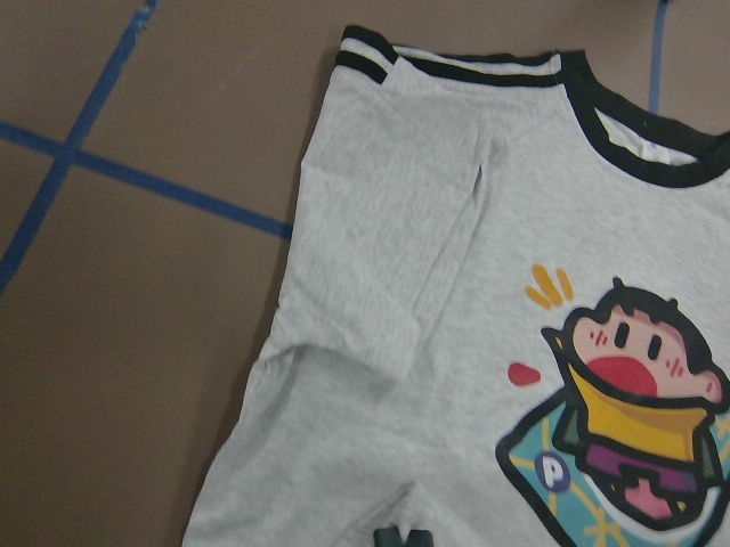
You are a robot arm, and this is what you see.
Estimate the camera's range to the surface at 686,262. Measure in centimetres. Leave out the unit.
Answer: 38.9
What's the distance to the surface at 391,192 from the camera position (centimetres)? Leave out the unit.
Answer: 33.3
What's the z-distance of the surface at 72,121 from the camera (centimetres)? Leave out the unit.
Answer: 31.0
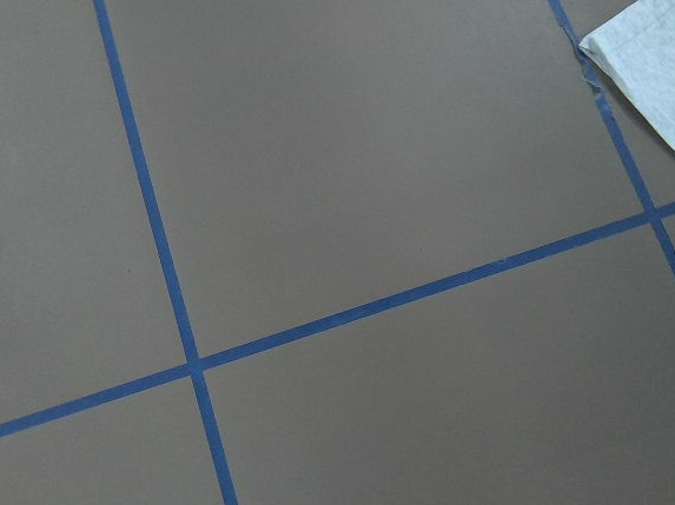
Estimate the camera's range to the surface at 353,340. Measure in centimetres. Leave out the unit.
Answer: 44.7
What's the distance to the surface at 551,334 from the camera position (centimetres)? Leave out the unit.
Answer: 44.4
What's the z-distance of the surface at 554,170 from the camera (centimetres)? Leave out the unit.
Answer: 47.3
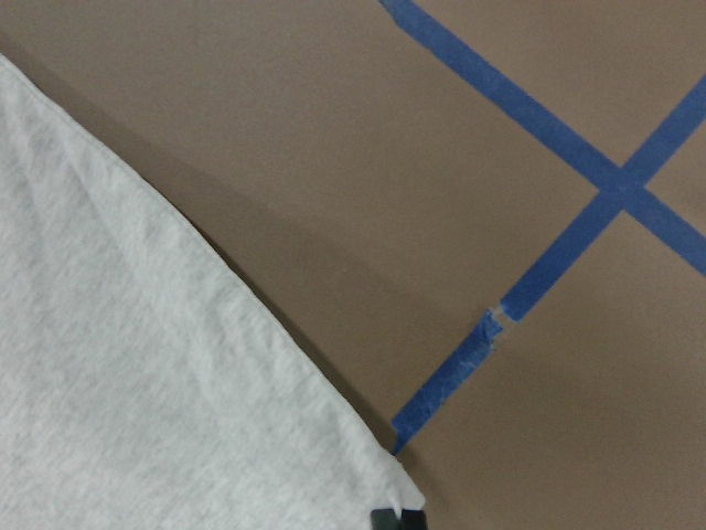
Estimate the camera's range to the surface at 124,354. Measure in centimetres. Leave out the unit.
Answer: 21.1
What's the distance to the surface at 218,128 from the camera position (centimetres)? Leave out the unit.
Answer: 20.5
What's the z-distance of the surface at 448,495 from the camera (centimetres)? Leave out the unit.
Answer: 19.1
